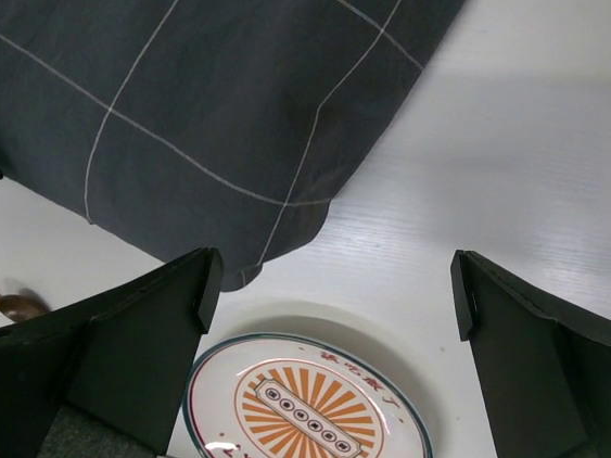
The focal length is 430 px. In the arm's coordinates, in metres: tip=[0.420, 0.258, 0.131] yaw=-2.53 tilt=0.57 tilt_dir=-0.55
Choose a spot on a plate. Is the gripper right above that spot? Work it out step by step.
Plate: pixel (272, 399)
Where the gripper would land: (389, 175)
Gap right in the picture ≈ -0.090 m
Gap up in the picture ≈ -0.195 m
Picture right, in the arm's axes = (cos(yaw), sin(yaw)) = (cos(-2.53), sin(-2.53)) = (-0.819, -0.574)
Picture up, in the arm's axes = (-sin(yaw), cos(yaw)) = (0.574, -0.819)
Move = gap right * picture right + gap up * picture up = -0.090 * (-0.819, -0.574) + (-0.195) * (0.574, -0.819) = (-0.038, 0.211) m
New position = tip + move = (0.420, 0.258) + (-0.038, 0.211) = (0.382, 0.469) m
Length of the move = sqrt((-0.038)^2 + 0.211^2) = 0.214 m
Lined up (within 0.02 m)? 0.214 >= 0.02, so no
